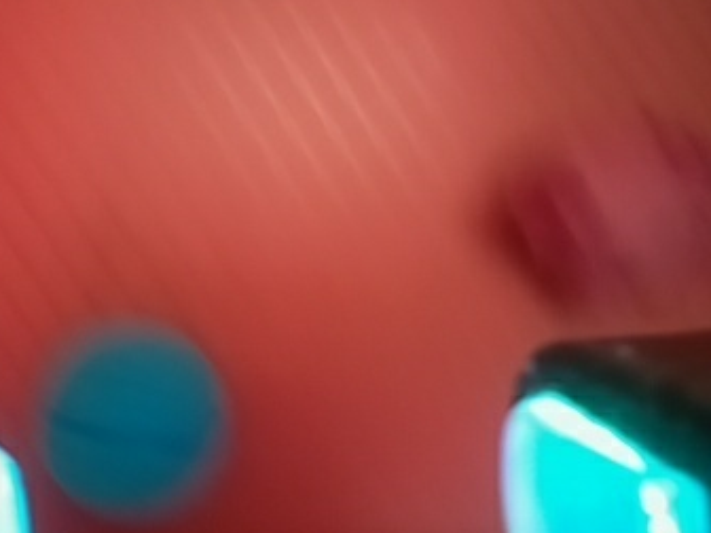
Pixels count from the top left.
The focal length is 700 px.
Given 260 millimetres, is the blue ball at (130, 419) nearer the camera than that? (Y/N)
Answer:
Y
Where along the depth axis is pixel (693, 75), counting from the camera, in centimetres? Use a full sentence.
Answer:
The camera sees pixel (693, 75) at a depth of 19.5 centimetres.
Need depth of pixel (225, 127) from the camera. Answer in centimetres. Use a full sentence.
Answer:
Pixel (225, 127) has a depth from the camera of 17.2 centimetres.
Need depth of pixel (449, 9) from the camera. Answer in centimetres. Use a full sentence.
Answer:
From the viewpoint of this photo, pixel (449, 9) is 18.1 centimetres away.
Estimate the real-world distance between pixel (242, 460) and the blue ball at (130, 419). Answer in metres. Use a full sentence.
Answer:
Pixel (242, 460) and the blue ball at (130, 419) are 0.030 metres apart.
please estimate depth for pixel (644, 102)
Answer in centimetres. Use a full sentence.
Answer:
The camera sees pixel (644, 102) at a depth of 19.3 centimetres.
